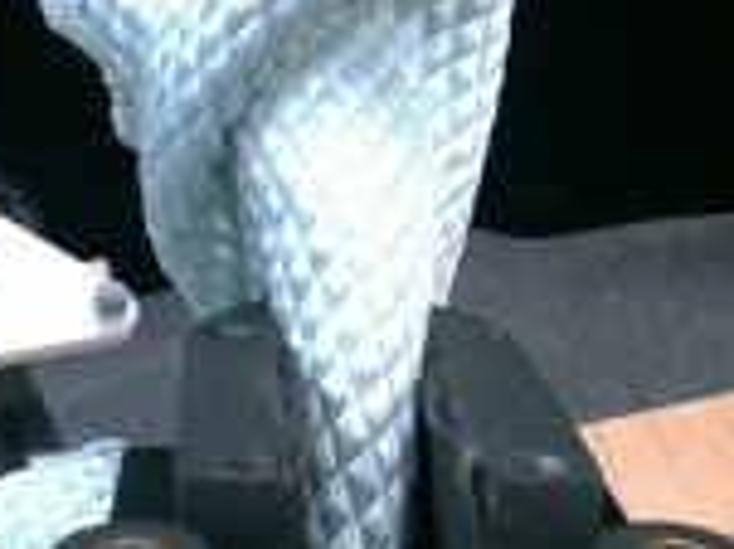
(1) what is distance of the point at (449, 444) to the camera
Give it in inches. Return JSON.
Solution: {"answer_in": 3.2}
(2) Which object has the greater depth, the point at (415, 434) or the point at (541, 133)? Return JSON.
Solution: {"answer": "point at (541, 133)"}
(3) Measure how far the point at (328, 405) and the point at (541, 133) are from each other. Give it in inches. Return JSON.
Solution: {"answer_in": 44.5}
